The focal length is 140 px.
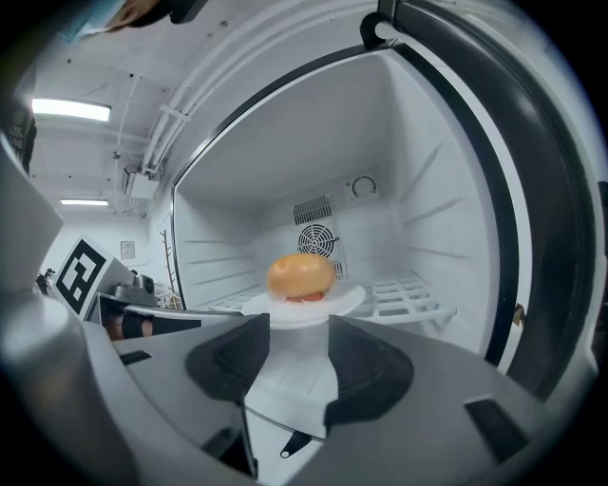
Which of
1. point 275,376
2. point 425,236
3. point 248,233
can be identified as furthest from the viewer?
point 248,233

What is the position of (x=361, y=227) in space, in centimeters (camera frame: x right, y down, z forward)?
(12.0, -3.2, 26.8)

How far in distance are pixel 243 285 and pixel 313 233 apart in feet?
0.674

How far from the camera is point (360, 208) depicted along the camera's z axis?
267mm

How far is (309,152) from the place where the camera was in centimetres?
20.4

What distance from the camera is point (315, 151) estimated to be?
20.3 cm

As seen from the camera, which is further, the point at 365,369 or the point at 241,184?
the point at 241,184

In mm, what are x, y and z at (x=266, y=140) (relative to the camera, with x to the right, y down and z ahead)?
(-46, -140, 167)

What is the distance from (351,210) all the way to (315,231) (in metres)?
0.087

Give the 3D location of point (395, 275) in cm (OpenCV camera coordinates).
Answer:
(17.2, 5.9, 22.9)

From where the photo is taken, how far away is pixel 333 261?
29.4 cm

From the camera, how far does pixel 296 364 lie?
25.7 cm

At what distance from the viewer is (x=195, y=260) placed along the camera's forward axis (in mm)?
235

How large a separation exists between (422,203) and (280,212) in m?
0.292

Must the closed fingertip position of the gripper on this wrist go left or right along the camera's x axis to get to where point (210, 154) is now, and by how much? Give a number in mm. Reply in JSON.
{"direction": "left", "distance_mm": 122}

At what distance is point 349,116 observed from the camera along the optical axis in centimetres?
13.6

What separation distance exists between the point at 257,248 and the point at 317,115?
12.84 inches

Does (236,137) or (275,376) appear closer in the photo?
(236,137)

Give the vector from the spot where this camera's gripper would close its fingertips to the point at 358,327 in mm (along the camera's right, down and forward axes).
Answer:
(44, 0, -27)

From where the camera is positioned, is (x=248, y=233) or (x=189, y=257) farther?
(x=248, y=233)

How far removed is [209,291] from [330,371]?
282 mm

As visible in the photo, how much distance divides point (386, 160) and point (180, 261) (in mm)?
402

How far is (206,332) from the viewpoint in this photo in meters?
0.062

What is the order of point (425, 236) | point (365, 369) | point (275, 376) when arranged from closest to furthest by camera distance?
1. point (365, 369)
2. point (425, 236)
3. point (275, 376)

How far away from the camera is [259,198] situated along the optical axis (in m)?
0.340

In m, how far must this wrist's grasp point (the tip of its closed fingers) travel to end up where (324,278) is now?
0.075

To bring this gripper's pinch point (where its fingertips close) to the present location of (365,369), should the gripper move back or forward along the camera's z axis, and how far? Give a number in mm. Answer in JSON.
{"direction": "back", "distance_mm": 43}
